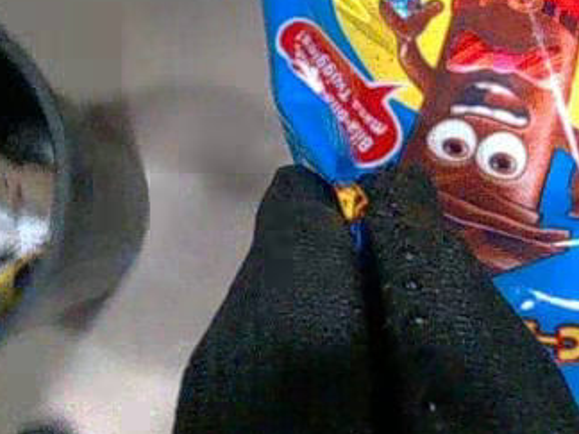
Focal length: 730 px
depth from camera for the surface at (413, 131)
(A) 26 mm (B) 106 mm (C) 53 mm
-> B
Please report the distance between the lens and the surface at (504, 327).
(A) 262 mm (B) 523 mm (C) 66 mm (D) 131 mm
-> C
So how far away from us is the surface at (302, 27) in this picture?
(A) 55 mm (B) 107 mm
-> B
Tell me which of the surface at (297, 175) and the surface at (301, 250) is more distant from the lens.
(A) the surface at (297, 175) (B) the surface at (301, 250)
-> A
